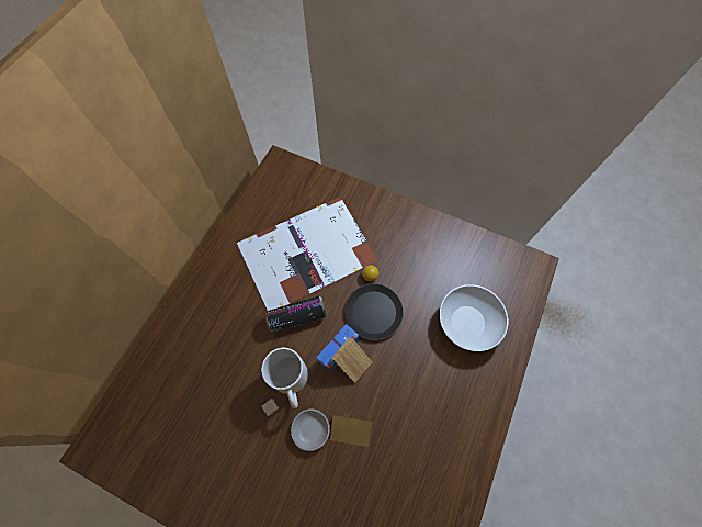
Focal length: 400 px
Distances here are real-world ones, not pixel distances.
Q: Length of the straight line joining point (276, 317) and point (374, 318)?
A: 227 mm.
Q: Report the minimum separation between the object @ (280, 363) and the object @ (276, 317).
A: 57 mm.
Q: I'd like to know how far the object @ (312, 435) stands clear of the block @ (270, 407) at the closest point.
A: 43 mm.
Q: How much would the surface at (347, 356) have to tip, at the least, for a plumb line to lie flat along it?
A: 41 degrees.
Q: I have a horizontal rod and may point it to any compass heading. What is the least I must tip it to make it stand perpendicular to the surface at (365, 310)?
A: 90 degrees.
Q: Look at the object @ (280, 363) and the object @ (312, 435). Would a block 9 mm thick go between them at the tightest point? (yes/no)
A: Yes.
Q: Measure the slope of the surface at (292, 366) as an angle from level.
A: 1 degree.
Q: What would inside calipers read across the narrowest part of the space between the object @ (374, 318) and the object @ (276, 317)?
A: 44 mm.
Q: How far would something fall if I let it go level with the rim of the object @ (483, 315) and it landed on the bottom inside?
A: 48 mm.
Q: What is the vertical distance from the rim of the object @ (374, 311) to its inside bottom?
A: 10 mm.
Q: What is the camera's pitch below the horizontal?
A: 67 degrees.
